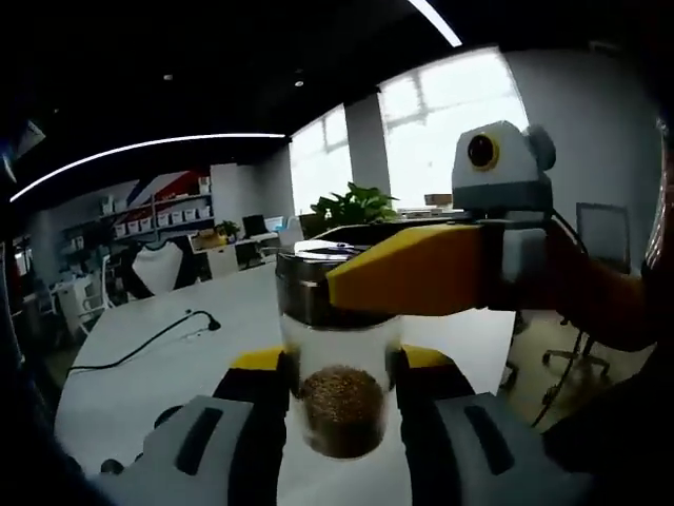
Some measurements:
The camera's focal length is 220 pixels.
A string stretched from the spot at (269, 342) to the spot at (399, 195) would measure 252.2 centimeters.
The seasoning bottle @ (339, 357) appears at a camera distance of 7.7 centimeters.
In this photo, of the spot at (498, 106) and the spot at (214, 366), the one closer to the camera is the spot at (214, 366).
